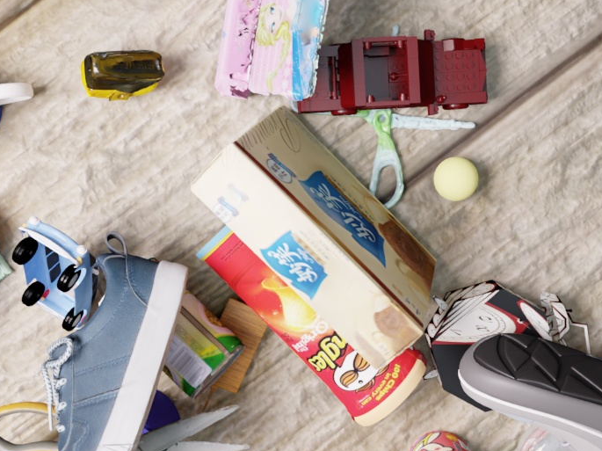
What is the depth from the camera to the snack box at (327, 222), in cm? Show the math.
Edges: (232, 142), (424, 333)
Physical span parallel to the image plane ≈ 22.6 cm
Span in pixels = √((424 - 232)² + (333 - 142)²) = 271 px
Focal length ≈ 810 px
Depth = focal length · physical span / span in pixels = 810 · 22.6 / 271 = 67.5 cm
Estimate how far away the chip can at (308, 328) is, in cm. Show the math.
Edges: (225, 227), (398, 408)
Physical span parallel to the image plane ≈ 22.3 cm
Span in pixels = √((398 - 225)² + (408 - 227)²) = 250 px
Depth = focal length · physical span / span in pixels = 810 · 22.3 / 250 = 72.3 cm
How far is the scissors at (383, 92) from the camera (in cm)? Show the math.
Edges: (485, 65), (369, 183)
Physical span parallel to the image plane ≈ 15.2 cm
Span in pixels = √((485 - 369)² + (183 - 65)²) = 165 px
Depth = focal length · physical span / span in pixels = 810 · 15.2 / 165 = 74.6 cm
